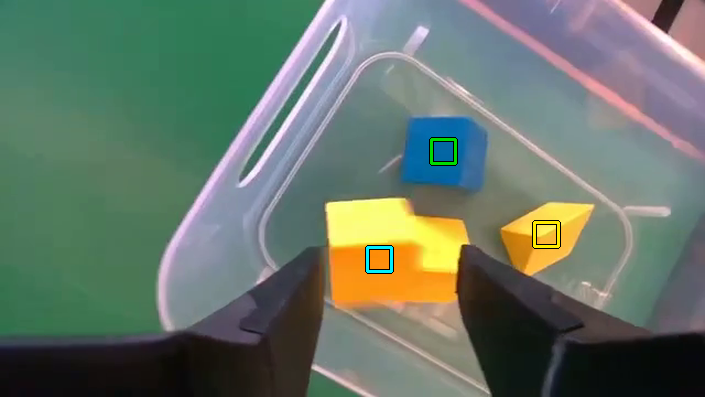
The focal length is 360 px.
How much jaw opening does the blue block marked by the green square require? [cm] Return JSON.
{"value_cm": 3.8}
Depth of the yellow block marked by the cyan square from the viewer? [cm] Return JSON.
{"value_cm": 12.8}
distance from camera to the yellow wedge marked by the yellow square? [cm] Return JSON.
{"value_cm": 16.3}
